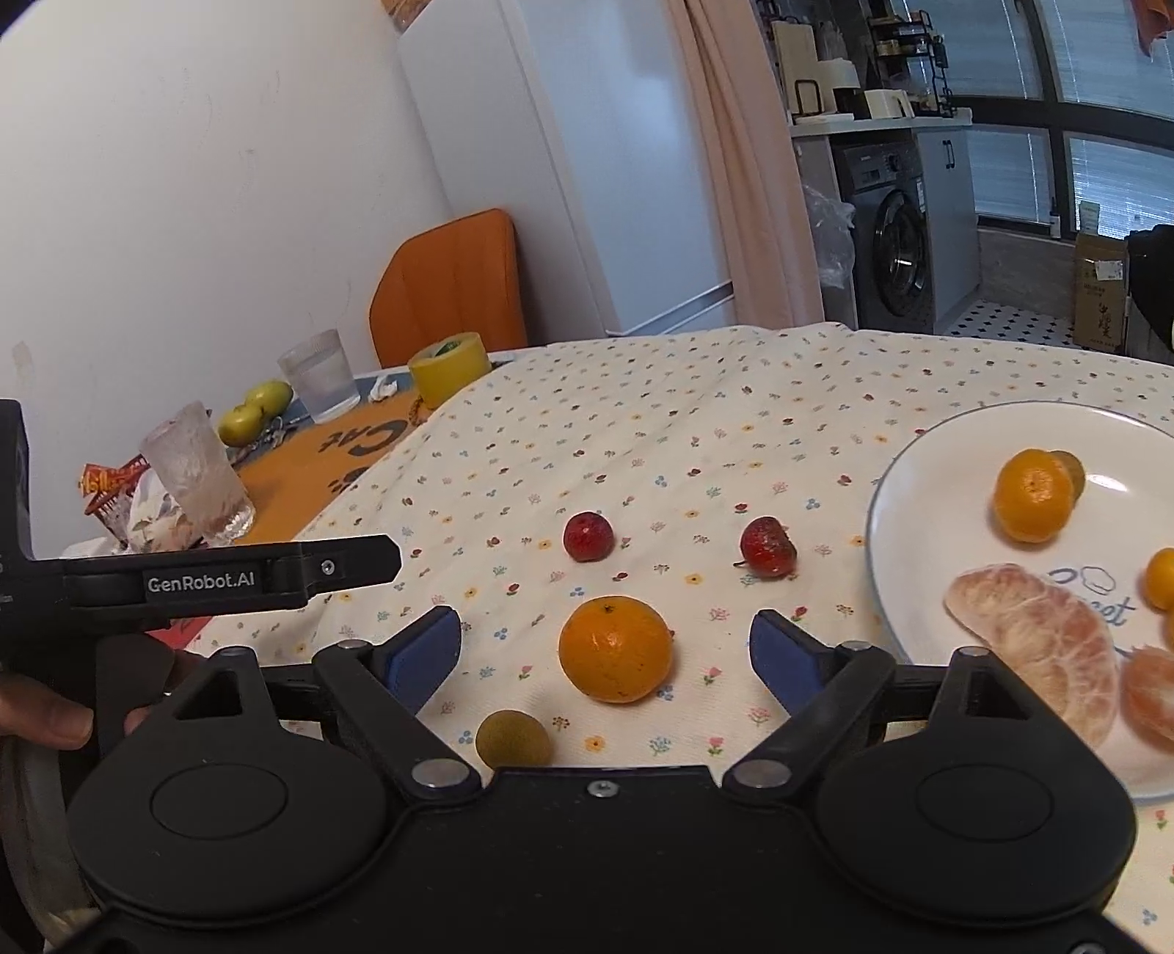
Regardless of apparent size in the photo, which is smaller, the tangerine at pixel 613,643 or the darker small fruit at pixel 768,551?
darker small fruit
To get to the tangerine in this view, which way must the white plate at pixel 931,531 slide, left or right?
left
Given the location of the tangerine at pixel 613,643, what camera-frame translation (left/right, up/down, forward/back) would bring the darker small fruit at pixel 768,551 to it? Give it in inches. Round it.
left 3, down 1 and back 1
